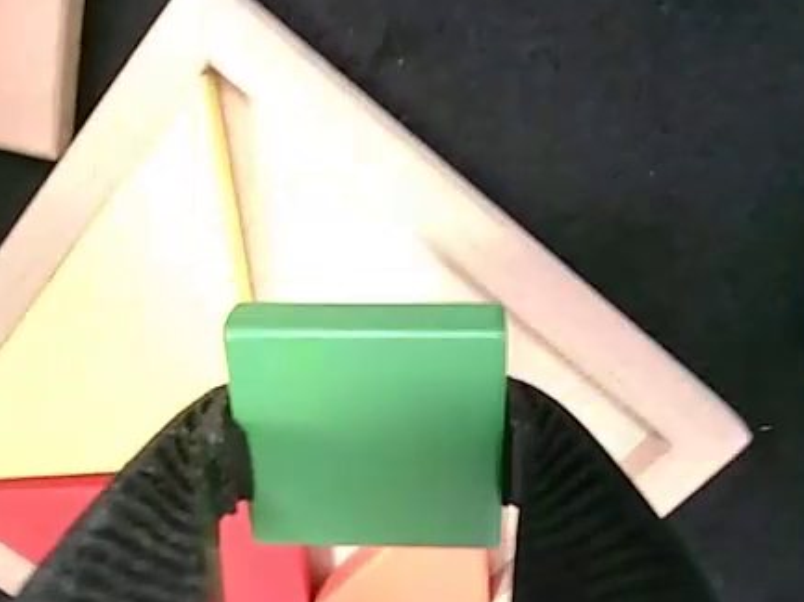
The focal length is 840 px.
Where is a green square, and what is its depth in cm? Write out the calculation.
Location: (368, 409)
Endpoints: (237, 423), (501, 425)
Apparent size = √((501 - 237)² + (425 - 423)²) = 264 px
Real size ≈ 3.7 cm
Distance = focal length × real size / apparent size = 840 × 3.7 / 264 = 11.8 cm
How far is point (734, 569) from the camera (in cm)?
17.2
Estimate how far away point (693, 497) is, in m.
0.167
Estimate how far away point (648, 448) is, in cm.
15.8
